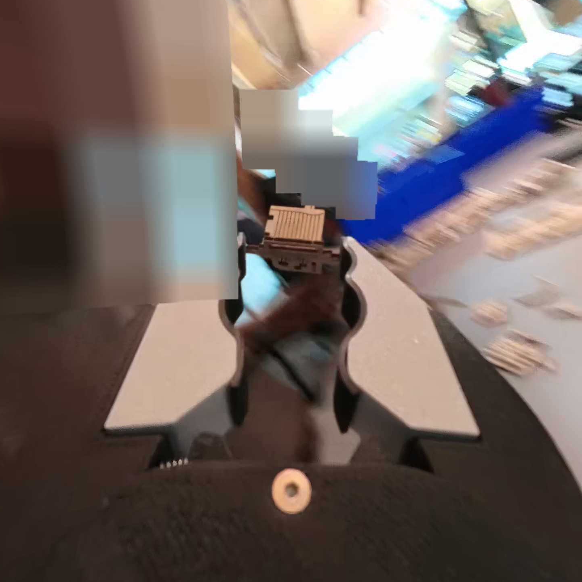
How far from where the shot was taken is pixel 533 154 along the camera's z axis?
0.667 meters

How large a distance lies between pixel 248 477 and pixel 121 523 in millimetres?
18

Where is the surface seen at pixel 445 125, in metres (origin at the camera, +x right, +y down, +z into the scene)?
(2.317, -2.501, 4.643)

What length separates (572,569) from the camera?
0.049 meters

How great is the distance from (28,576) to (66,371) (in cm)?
23.0

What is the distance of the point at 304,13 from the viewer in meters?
4.652

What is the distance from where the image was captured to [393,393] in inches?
2.78

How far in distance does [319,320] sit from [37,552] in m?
0.418

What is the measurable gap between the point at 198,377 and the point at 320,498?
0.035m

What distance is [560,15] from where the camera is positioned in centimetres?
304.6

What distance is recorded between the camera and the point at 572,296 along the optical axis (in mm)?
250

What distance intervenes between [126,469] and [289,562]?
0.103ft

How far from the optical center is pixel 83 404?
0.227 feet

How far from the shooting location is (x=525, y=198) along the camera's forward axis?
485mm

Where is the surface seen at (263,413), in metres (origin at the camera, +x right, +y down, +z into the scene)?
(-0.028, 0.125, 0.350)

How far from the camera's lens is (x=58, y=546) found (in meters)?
0.048

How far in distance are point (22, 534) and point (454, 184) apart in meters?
0.810

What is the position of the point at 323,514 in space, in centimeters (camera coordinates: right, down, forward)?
(0.5, 3.2, 5.0)
